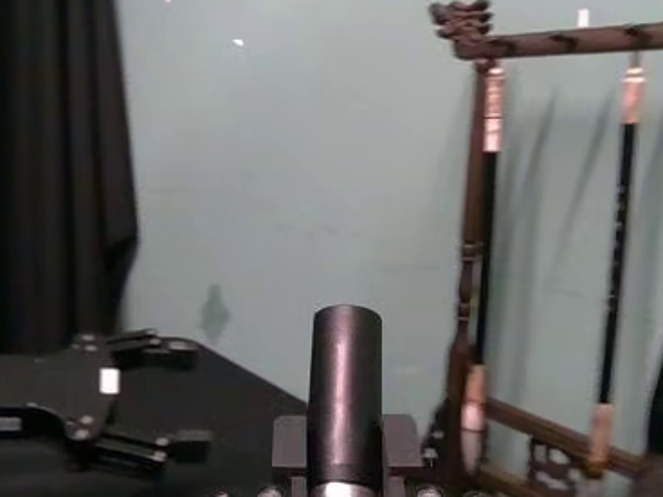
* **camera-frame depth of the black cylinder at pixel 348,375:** 0.163 meters
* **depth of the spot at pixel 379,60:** 0.615 meters
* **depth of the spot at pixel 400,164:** 0.605 meters
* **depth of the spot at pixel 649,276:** 0.441 meters
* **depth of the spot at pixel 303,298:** 0.729 meters
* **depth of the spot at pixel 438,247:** 0.580 meters
